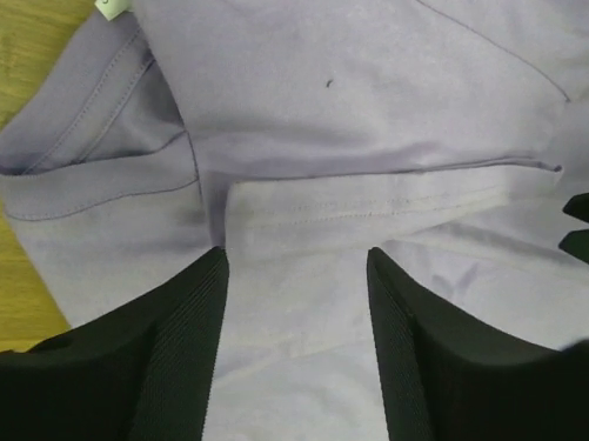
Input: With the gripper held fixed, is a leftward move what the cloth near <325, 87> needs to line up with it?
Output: Yes.
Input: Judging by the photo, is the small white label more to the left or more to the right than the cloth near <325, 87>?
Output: left
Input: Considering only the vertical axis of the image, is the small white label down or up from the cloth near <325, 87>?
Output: up
